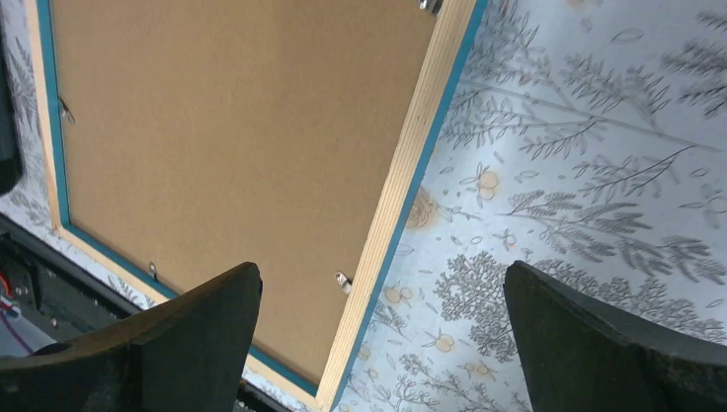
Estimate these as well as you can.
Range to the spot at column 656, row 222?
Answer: 20.1 centimetres
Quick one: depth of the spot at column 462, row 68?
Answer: 22.2 centimetres
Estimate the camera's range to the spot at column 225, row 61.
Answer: 28.1 centimetres
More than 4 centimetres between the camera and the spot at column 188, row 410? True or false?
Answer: True
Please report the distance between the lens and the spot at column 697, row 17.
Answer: 17.1 centimetres
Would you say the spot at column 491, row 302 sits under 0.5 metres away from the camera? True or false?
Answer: True
